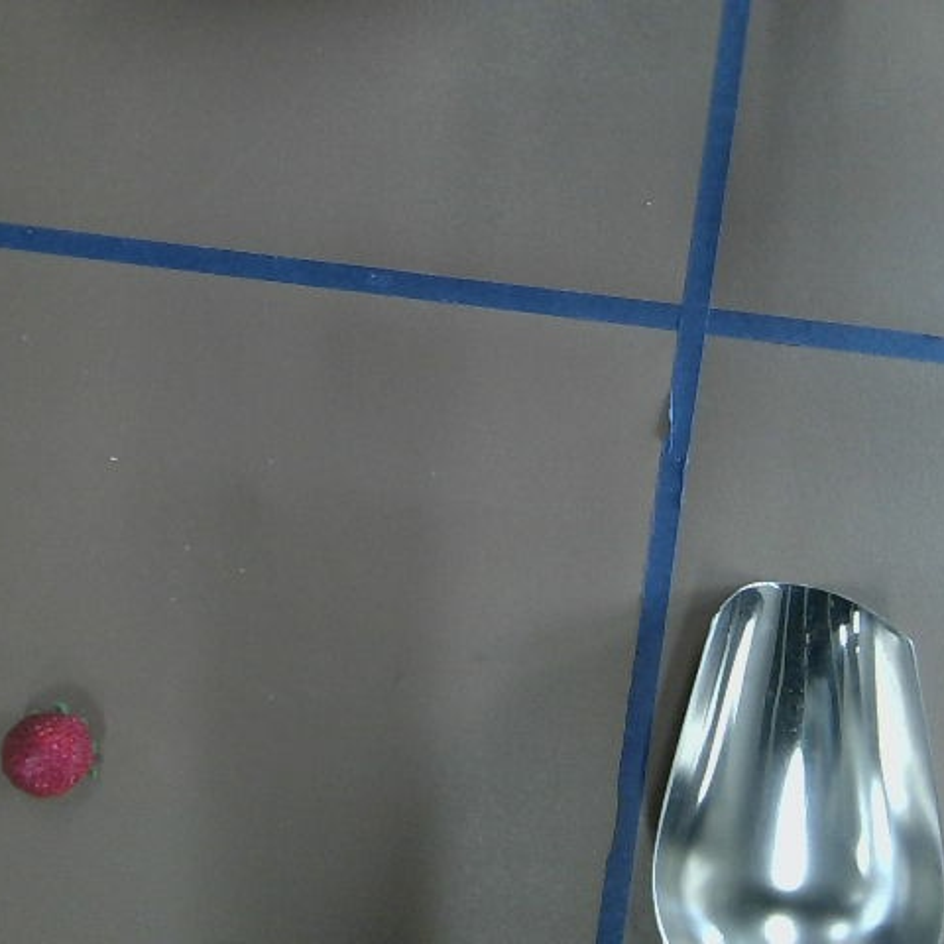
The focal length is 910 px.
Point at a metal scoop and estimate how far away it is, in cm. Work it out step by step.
Position in the image: (795, 769)
Edge pixels: (671, 763), (931, 763)
Size in the image = 931 - 671 = 260 px
Real size ≈ 9.3 cm
Distance from the camera = focal length · real size / size in the image = 910 · 9.3 / 260 = 32.5 cm
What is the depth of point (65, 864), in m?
0.353
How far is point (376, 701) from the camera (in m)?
0.348
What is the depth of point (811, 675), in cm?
32.8
